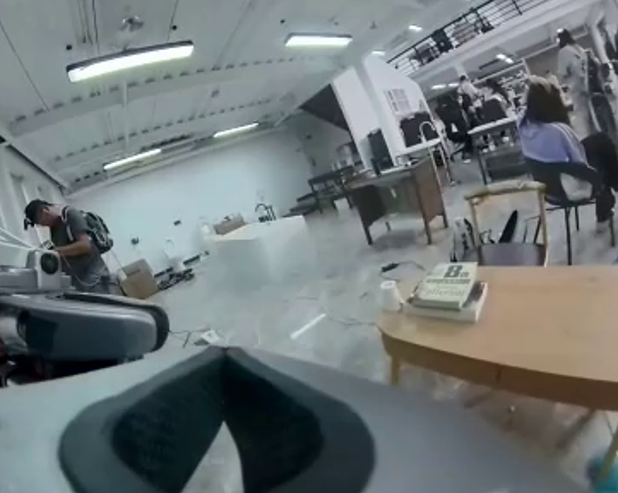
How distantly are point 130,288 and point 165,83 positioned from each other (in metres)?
3.354

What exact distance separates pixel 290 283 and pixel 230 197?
257.8 cm

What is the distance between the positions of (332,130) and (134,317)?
5.828m

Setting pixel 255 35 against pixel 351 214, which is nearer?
pixel 255 35

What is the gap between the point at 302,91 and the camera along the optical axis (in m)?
4.883

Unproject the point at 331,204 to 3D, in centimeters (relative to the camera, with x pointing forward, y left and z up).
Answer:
(541.8, -47.1, 85.1)

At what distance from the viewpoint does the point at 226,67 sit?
307.5 cm

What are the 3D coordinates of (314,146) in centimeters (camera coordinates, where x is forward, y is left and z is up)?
(517.2, -16.9, 203.1)

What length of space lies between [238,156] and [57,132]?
3199 mm

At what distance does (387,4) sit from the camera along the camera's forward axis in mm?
2959

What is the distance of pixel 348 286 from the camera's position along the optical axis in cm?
236.8

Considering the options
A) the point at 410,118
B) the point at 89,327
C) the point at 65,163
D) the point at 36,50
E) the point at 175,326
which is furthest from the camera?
the point at 410,118

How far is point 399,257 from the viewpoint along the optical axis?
2.577 metres

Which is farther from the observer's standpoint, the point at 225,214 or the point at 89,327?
the point at 225,214

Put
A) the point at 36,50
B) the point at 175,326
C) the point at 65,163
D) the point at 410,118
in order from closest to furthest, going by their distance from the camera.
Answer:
the point at 36,50, the point at 175,326, the point at 65,163, the point at 410,118

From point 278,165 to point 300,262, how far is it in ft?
8.415

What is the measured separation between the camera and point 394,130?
4.576 meters

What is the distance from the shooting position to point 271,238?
9.588 feet

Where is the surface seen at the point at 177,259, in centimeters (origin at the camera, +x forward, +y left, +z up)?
(428.5, 236.1, -27.4)

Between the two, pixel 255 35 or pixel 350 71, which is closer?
pixel 255 35

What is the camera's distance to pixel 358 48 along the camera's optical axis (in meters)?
4.035

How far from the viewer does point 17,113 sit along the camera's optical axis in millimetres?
1391

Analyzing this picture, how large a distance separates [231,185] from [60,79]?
3.386m
